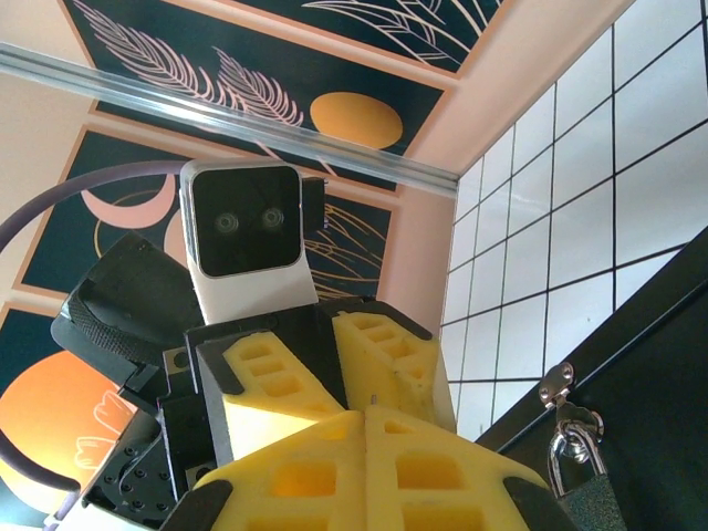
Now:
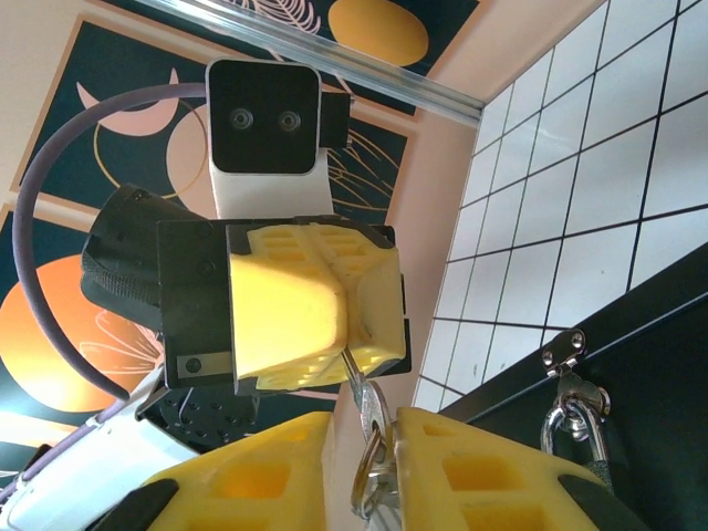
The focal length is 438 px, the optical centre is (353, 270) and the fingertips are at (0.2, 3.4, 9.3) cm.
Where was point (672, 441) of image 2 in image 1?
[658, 448]
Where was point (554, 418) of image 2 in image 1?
[557, 445]
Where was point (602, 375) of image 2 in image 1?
[593, 400]
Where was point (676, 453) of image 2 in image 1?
[663, 457]
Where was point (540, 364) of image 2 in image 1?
[538, 399]
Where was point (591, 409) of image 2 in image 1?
[588, 432]
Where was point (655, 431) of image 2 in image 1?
[644, 442]
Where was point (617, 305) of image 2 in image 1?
[598, 335]
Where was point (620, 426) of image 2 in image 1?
[614, 442]
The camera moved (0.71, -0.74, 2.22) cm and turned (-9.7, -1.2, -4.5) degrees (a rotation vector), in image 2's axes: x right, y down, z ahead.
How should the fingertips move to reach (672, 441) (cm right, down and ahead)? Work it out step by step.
Same point in image 1: (658, 448)
Lens distortion: small
With the camera's turn undone = (658, 448) rotated by (9.7, 1.2, 4.5) degrees = (643, 391)
Disparity in y = 391 − 441 = -50 px
Pixels from centre = 391 − 270 = 121 px
Depth = (focal length × move down − pixels from centre × move ahead) ÷ disparity = (438 × (-0.74) − 121 × 2.22) ÷ (-50) = (-324.12 − 268.62) ÷ (-50) = -592.74 ÷ (-50) = 11.9 cm
Right of the camera = (x − centre x) × depth ÷ focal length = (672 − 353) × 11.9 ÷ 438 = 8.7 cm
Down from the camera = (y − centre y) × depth ÷ focal length = (441 − 270) × 11.9 ÷ 438 = 4.6 cm
Offset = (right, down, depth) − fingertips = (8.7, 4.6, 11.9) − (0.2, 3.4, 9.3) = (8.5, 1.2, 2.6) cm
If I closed now, would that point be between the fingertips? no
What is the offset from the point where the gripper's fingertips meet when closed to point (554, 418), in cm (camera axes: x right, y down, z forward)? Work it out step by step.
Same point in image 1: (557, 445)
Lens distortion: small
With the camera's turn undone = (557, 445) rotated by (9.7, 1.2, 4.5) degrees = (546, 380)
Disparity in y = 380 − 418 = -38 px
Pixels from centre = 380 − 270 = 110 px
Depth = (focal length × move down − pixels from centre × move ahead) ÷ disparity = (438 × (-0.74) − 110 × 2.22) ÷ (-38) = (-324.12 − 244.2) ÷ (-38) = -568.32 ÷ (-38) = 15.0 cm
Right of the camera = (x − centre x) × depth ÷ focal length = (554 − 353) × 15.0 ÷ 438 = 6.9 cm
Down from the camera = (y − centre y) × depth ÷ focal length = (418 − 270) × 15.0 ÷ 438 = 5.1 cm
Offset = (right, down, depth) − fingertips = (6.9, 5.1, 15.0) − (0.2, 3.4, 9.3) = (6.7, 1.7, 5.7) cm
If I closed now, would that point be between the fingertips? no
